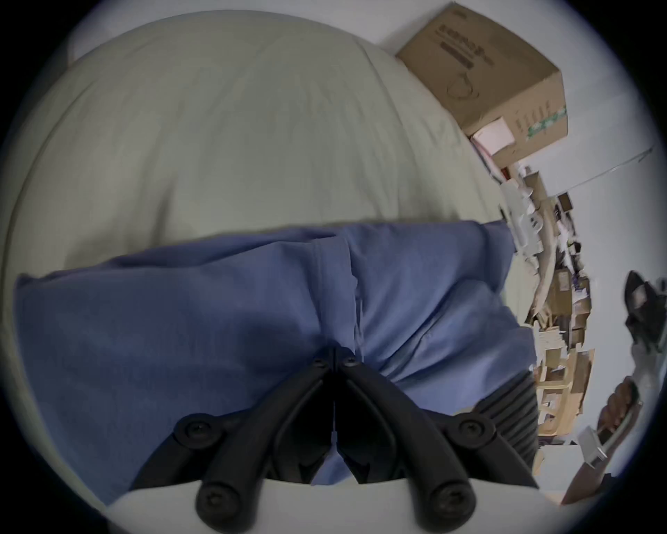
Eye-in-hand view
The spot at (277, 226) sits 10.8 centimeters from the camera.
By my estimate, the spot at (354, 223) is 13.1 centimeters from the camera.
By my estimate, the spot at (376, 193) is 15.1 centimeters from the camera.
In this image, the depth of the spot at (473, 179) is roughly 31.3 centimeters.
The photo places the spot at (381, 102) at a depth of 21.5 centimeters.
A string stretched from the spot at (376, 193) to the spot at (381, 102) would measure 19.4 centimeters.
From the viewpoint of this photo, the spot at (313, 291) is 10.3 centimeters away.
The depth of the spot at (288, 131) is 12.8 centimeters.
